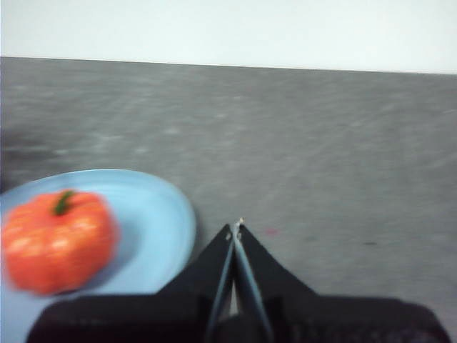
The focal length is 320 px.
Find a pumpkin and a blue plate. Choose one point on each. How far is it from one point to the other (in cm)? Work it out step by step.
Pumpkin: at (59, 237), depth: about 21.8 cm
Blue plate: at (153, 212), depth: about 31.3 cm
Offset across the image: about 3.9 cm
Depth offset = 31.3 - 21.8 = 9.5 cm
Distance = sqrt(offset across the image^2 + depth offset^2) = sqrt(3.9^2 + 9.5^2) = 10.3 cm
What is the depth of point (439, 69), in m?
0.69
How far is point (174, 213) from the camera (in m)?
0.30
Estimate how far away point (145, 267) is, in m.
0.26
